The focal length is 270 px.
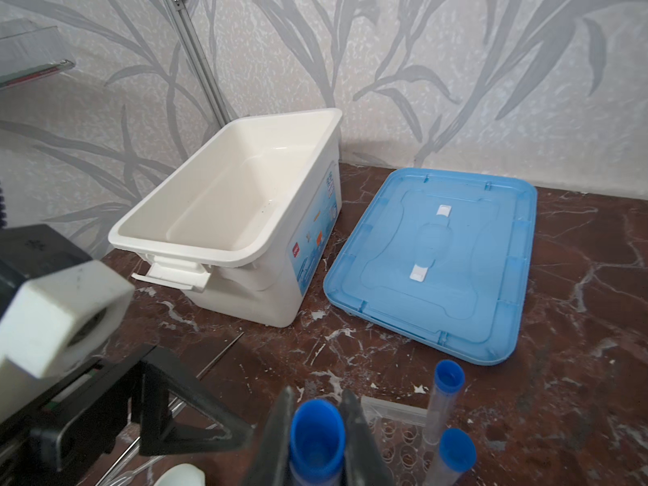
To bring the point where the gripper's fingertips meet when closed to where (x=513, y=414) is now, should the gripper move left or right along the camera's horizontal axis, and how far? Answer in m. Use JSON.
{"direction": "right", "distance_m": 0.194}

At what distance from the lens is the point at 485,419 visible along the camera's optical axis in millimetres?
282

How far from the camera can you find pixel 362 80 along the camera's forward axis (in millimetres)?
576

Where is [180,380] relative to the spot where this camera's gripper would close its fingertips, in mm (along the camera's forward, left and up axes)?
(69, 83, -28)

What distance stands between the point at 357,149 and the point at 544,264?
445mm

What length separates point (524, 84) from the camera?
45.0 cm

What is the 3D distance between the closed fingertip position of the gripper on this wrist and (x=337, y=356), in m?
0.276

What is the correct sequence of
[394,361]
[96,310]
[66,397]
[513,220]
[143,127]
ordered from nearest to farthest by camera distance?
[96,310] → [66,397] → [394,361] → [513,220] → [143,127]

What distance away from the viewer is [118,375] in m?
0.149

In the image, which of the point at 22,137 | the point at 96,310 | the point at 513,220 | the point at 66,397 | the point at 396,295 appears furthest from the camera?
the point at 22,137

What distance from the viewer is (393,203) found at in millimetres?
523

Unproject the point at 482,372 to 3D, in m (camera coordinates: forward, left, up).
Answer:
(0.312, -0.176, -0.135)

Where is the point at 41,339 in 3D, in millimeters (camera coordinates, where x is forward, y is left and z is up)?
(87, 94, -30)

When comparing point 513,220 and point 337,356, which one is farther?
point 513,220

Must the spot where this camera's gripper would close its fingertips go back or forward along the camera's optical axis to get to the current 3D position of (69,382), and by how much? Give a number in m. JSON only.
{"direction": "forward", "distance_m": 0.044}

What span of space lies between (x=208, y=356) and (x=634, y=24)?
2.270 ft

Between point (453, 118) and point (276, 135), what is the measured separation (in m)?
0.338

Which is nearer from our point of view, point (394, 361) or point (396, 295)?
point (394, 361)

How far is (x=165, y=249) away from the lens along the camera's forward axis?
29.2 cm

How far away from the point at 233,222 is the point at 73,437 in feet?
1.432

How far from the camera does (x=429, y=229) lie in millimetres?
464

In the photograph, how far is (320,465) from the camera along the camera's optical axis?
7.5 centimetres

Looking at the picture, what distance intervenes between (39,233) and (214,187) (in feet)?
1.327

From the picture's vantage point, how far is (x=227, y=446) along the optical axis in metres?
0.168

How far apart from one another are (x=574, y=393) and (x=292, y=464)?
0.348 meters

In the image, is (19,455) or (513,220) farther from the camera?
(513,220)

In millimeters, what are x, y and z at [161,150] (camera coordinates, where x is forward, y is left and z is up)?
(736, 448, 237)
